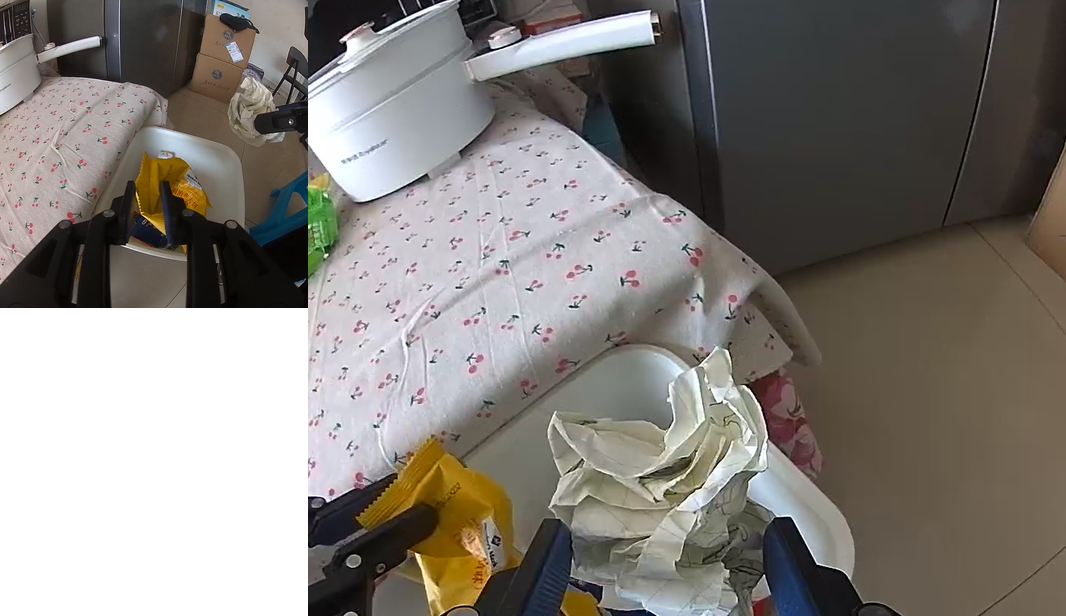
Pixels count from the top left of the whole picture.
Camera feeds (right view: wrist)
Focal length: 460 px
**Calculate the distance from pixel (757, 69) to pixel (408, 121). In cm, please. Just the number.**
34.8

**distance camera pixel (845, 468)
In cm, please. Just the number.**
50.1

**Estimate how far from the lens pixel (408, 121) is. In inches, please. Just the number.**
15.2

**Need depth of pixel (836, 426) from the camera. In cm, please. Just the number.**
53.7

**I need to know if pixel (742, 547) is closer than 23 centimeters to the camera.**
Yes

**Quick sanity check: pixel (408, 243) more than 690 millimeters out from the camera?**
No

